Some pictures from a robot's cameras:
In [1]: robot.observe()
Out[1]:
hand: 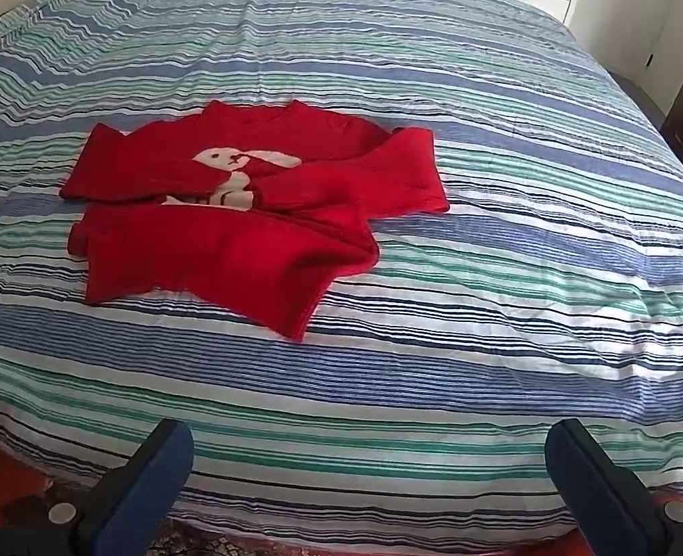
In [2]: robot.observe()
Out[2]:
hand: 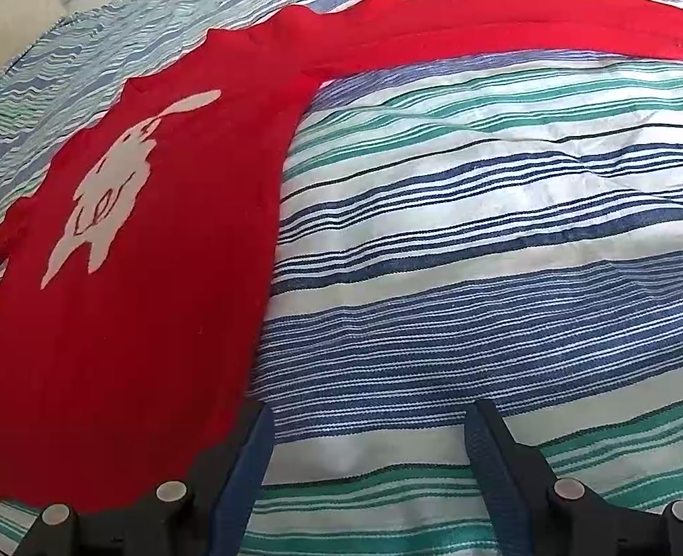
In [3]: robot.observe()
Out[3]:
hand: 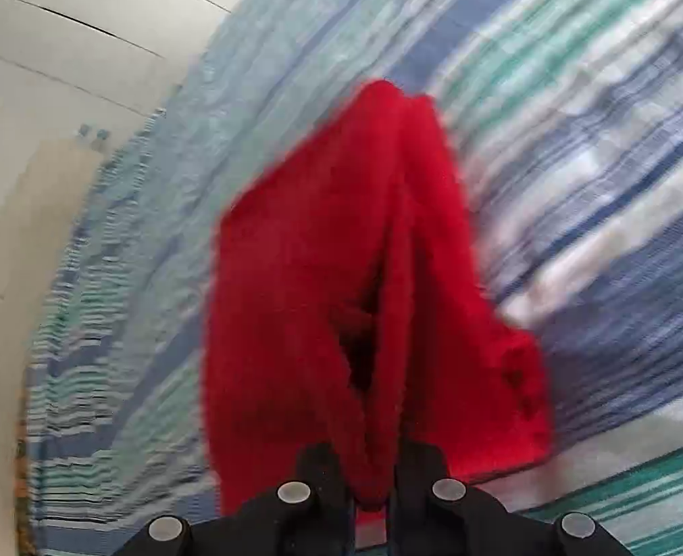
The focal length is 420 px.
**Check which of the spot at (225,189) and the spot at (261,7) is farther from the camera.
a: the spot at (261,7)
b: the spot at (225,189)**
a

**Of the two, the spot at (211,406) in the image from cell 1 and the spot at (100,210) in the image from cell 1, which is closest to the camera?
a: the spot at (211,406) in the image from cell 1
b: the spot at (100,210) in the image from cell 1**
a

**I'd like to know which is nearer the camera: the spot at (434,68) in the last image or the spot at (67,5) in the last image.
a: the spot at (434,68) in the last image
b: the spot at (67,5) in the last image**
a

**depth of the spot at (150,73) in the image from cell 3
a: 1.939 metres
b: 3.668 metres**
a

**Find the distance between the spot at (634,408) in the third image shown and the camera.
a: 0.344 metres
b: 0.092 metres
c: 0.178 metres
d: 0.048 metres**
b

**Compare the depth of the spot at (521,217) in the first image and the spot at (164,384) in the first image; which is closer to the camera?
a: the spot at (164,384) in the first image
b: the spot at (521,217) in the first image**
a

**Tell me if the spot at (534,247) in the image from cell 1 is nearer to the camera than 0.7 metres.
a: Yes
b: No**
a

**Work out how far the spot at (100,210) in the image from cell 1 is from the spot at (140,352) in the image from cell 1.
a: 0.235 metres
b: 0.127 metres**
a

